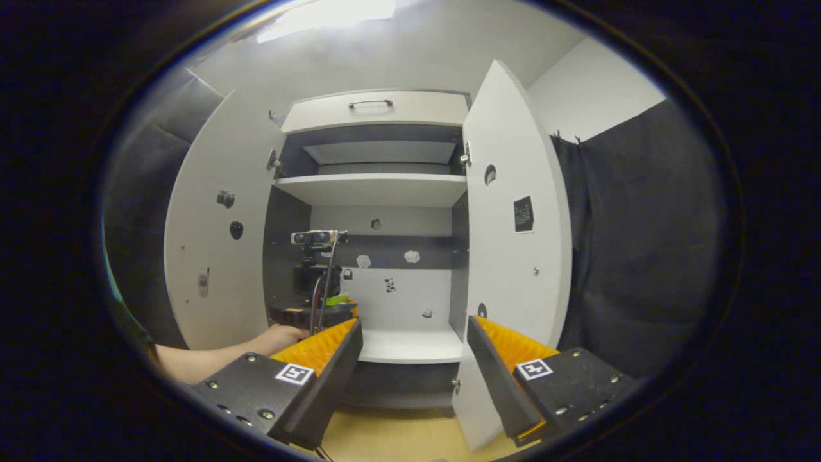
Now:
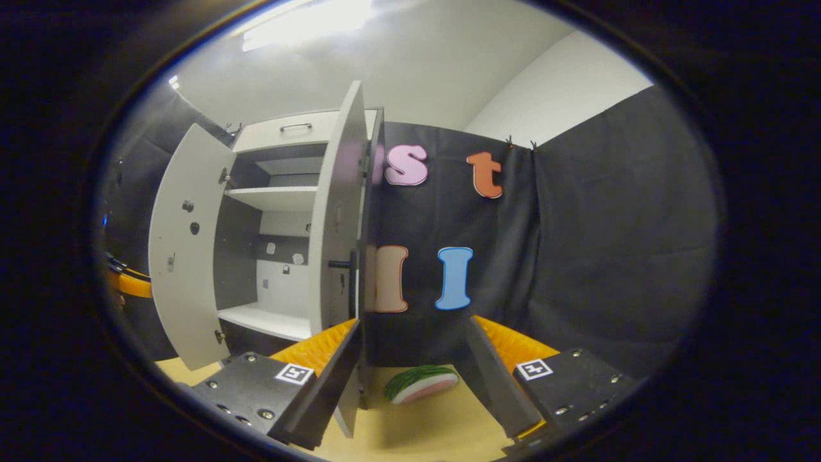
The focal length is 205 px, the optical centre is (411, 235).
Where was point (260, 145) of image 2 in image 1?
[322, 124]
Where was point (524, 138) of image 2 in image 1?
[569, 134]
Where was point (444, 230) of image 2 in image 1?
hidden
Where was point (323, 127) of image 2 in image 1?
[409, 105]
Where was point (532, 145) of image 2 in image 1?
[577, 140]
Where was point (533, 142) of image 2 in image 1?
[577, 138]
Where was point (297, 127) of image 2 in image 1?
[373, 104]
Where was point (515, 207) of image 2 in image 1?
[571, 202]
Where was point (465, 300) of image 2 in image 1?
hidden
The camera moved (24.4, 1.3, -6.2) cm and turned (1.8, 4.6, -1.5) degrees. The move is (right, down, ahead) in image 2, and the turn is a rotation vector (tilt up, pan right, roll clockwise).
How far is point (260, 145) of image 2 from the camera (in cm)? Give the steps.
Same point in image 1: (322, 124)
Lens distortion: too large to triangulate
Estimated depth ≈ 48.7 cm
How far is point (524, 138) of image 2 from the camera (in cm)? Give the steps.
Same point in image 1: (569, 134)
Lens distortion: too large to triangulate
Estimated depth ≈ 119.2 cm
